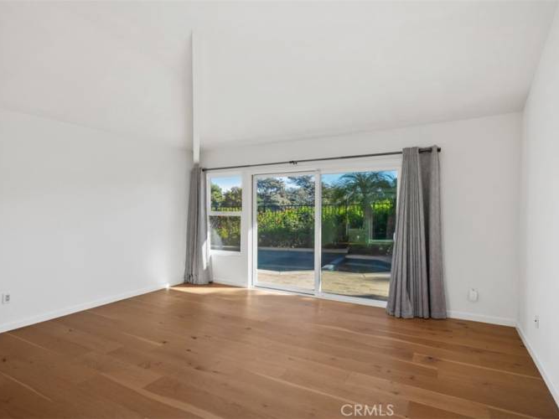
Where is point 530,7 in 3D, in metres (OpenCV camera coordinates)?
(1.60, -1.29, 1.94)

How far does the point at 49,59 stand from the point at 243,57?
1.66 m

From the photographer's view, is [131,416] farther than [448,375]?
No

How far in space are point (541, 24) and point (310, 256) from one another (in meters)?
3.59

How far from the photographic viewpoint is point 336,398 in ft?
6.88

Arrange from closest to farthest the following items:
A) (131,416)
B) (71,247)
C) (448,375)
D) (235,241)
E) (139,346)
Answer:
(131,416), (448,375), (139,346), (71,247), (235,241)

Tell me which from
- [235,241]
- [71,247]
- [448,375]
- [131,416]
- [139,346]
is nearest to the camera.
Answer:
[131,416]

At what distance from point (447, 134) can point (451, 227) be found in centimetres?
113

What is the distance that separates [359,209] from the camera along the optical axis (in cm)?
432

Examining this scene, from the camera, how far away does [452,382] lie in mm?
2280

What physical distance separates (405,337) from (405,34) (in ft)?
9.03

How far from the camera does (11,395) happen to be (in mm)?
2154

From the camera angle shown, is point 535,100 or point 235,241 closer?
point 535,100

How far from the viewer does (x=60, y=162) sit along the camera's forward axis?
3.75 meters

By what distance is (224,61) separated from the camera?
2842 millimetres

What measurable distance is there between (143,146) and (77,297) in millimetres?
2286

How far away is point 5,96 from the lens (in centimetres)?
305

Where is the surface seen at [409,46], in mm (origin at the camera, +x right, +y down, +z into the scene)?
(1028, -1289, 2429)

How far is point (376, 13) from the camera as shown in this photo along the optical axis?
212 centimetres

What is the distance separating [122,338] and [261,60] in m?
2.99

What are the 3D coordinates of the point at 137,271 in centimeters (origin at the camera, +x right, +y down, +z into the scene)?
(-215, 94, 471)

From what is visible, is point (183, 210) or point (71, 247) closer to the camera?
point (71, 247)

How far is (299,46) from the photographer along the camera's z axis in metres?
2.51
